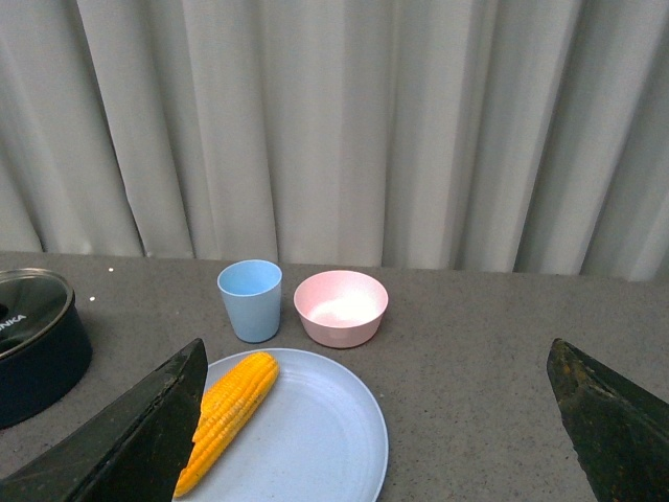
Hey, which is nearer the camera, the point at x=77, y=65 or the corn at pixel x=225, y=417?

the corn at pixel x=225, y=417

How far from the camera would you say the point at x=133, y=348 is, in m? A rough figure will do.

approx. 0.52 metres

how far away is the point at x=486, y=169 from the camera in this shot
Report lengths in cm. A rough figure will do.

approx. 63 centimetres

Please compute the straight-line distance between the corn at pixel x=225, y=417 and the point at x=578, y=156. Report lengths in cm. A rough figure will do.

approx. 56 centimetres

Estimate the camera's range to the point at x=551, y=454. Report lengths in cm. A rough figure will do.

approx. 39 centimetres

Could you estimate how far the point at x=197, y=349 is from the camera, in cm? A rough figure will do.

approx. 9 centimetres

